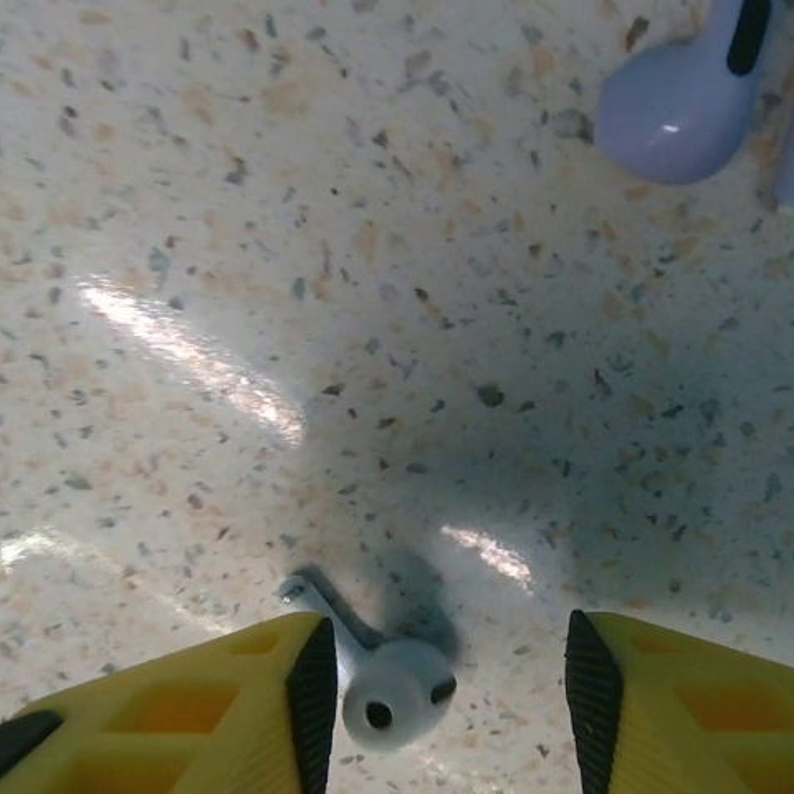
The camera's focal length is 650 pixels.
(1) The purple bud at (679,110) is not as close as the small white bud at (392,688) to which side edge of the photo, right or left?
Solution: left
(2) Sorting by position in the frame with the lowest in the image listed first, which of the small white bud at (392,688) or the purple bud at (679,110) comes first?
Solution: the small white bud
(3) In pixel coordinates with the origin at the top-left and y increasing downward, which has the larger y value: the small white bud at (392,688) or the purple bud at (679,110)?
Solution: the small white bud
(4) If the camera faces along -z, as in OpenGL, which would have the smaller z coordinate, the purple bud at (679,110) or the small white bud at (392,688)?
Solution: the small white bud
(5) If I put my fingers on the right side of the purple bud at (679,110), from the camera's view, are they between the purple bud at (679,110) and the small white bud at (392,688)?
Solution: no
